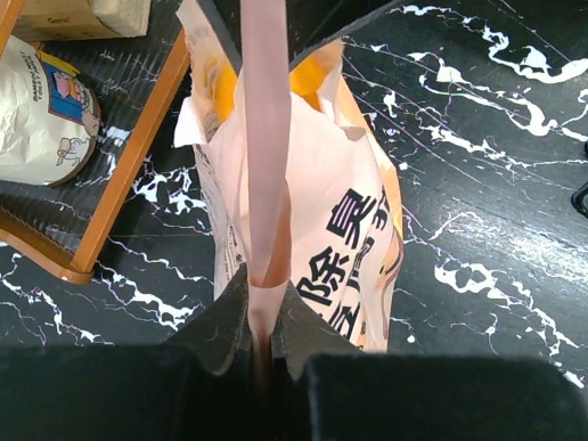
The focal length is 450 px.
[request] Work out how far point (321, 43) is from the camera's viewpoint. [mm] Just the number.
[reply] 143
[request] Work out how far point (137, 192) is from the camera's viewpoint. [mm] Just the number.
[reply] 420
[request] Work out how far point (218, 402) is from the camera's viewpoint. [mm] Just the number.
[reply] 48
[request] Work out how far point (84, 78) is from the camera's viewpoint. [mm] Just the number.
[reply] 413
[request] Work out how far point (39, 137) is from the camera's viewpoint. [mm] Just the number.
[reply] 341
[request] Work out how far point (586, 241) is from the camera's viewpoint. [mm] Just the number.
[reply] 330
